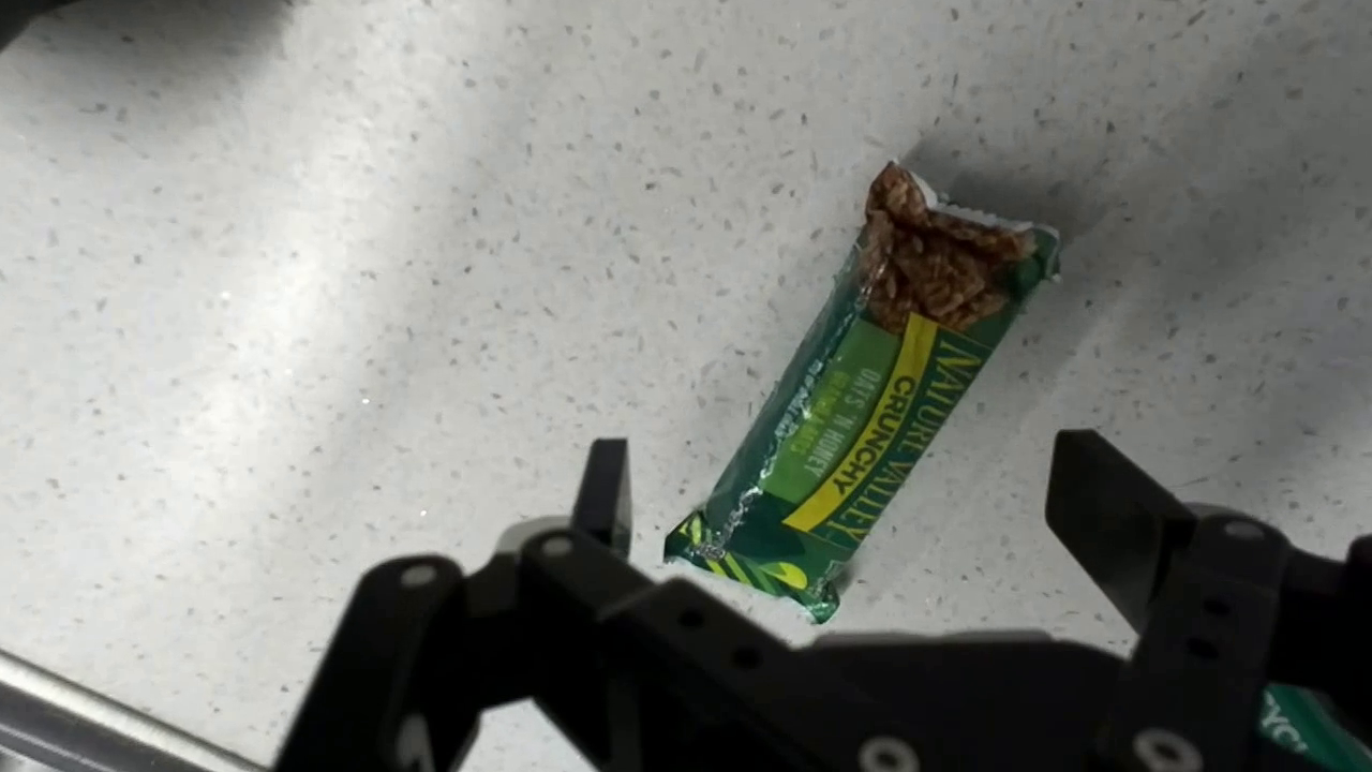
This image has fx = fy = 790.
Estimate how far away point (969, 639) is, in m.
0.100
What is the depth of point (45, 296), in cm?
21.4
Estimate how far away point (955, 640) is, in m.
0.100
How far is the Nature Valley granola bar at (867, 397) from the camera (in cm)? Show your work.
Physical span ≈ 10.8 cm
Edge pixels: (757, 588), (975, 212)
Apparent span = √((975 − 757)² + (588 − 212)²) = 435 px
Depth = focal length × physical span ÷ apparent span = 790 × 10.8 ÷ 435 = 19.6 cm
